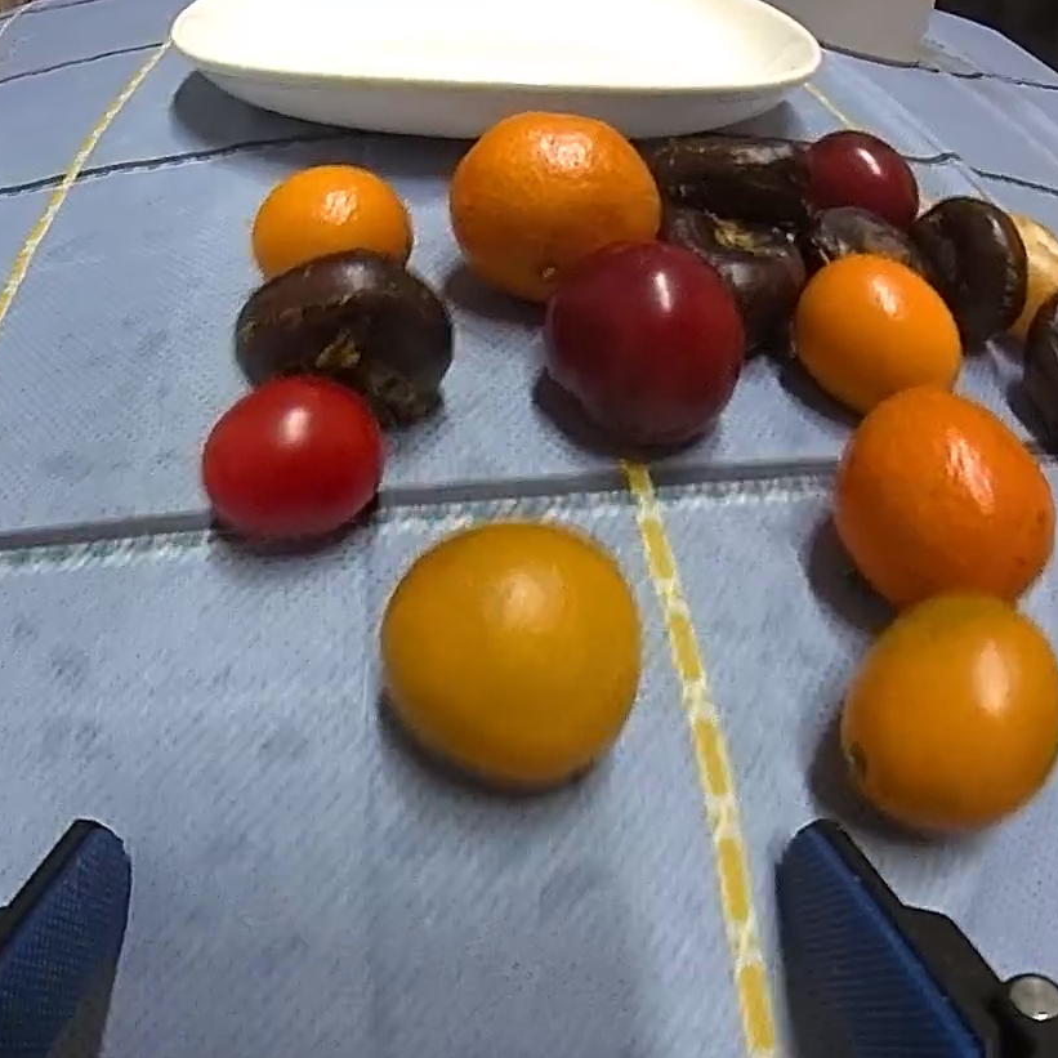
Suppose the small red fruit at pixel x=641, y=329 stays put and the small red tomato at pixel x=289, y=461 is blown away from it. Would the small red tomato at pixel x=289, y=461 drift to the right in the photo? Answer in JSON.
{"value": "no"}
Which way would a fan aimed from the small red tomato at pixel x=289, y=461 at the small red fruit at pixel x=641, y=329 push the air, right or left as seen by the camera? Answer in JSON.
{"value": "right"}
